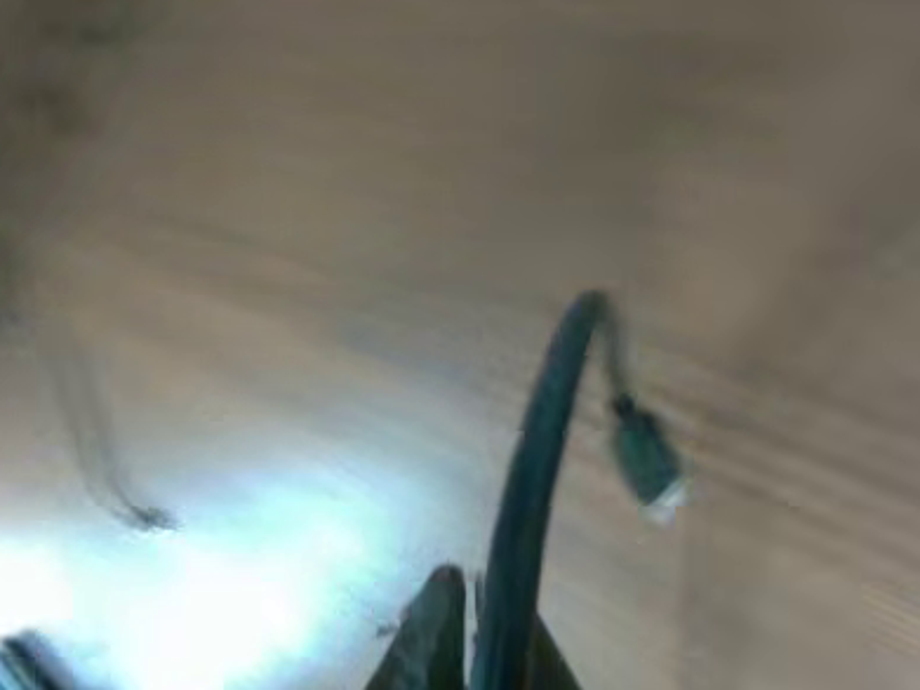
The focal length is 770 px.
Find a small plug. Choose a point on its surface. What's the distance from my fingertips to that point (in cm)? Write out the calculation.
Where the fingertips would meet: at (479, 606), depth ≈ 9.5 cm
Small plug: at (641, 446), depth ≈ 30.3 cm
Ahead = object depth - fingertip depth = 30.3 - 9.5 = 20.8 cm
Right of the fingertips ≈ 6.4 cm
Down from the fingertips ≈ 1.3 cm
Total distance = √(ahead² + right² + down²) = √(20.8² + 6.4² + 1.3²) = 21.8 cm
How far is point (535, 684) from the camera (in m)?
0.07
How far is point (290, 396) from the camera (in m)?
0.43
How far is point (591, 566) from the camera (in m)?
0.31
